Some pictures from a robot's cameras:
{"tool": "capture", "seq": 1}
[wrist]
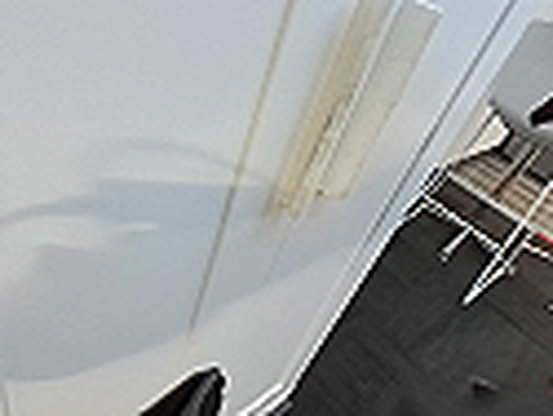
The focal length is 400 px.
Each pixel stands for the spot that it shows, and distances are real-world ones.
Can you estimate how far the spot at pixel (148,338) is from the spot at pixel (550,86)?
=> roughly 5.5 feet
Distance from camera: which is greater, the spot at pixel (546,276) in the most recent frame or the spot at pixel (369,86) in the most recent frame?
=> The more distant is the spot at pixel (546,276) in the most recent frame.
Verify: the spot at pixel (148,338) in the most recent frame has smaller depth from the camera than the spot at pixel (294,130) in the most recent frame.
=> no
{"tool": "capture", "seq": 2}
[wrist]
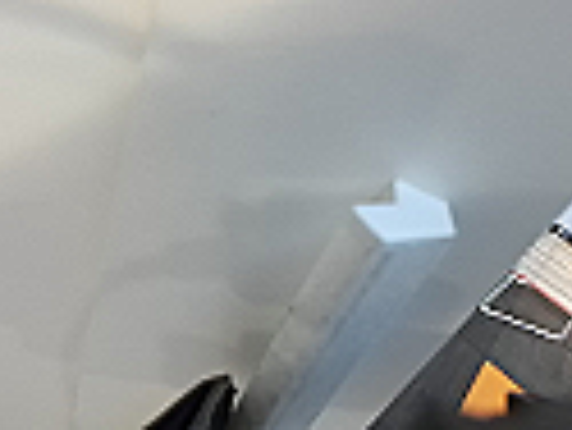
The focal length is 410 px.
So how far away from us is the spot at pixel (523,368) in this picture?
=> 6.1 feet, roughly.
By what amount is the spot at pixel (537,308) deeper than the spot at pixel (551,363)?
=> Something like 1.4 feet.
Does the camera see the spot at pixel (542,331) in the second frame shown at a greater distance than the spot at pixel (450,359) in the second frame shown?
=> yes
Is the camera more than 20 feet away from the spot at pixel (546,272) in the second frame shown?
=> no
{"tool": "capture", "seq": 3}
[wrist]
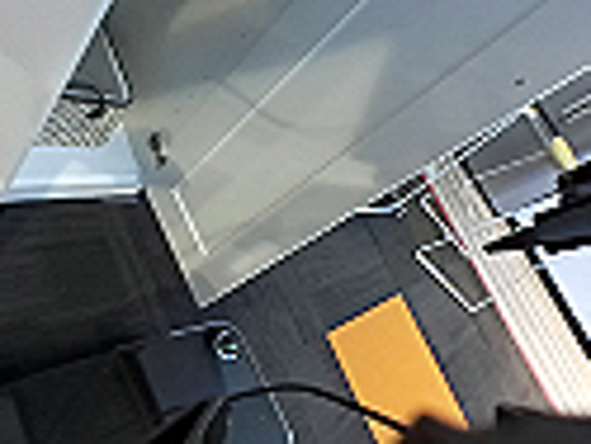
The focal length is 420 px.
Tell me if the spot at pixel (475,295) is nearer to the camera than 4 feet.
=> no
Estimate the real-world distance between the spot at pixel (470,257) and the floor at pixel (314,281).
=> Approximately 5.3 feet.
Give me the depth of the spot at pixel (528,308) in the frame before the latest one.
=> Looks like 7.8 feet.
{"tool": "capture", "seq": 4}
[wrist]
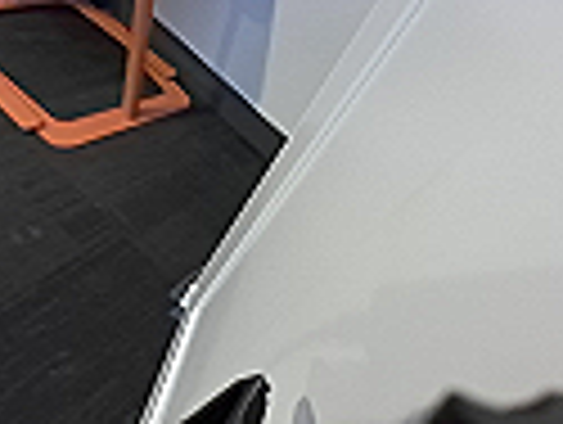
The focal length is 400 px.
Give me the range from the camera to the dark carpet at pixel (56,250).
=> Estimated at 2.6 feet.
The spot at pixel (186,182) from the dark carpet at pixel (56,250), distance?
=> Just about 1.1 feet.
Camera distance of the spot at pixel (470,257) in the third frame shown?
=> 9.2 feet, roughly.
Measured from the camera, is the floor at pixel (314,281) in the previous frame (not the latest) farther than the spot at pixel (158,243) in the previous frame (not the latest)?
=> yes
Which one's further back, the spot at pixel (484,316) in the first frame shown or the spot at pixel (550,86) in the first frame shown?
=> I'd go with the spot at pixel (484,316) in the first frame shown.
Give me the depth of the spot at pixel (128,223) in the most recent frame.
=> The spot at pixel (128,223) in the most recent frame sits about 2.9 feet away.
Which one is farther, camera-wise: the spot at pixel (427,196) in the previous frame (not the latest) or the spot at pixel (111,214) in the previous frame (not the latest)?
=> It's the spot at pixel (427,196) in the previous frame (not the latest).
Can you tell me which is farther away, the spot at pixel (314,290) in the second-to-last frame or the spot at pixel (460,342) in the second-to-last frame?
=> It would be the spot at pixel (460,342) in the second-to-last frame.
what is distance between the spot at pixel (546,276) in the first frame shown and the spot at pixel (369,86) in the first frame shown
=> Best guess: 7.9 feet.
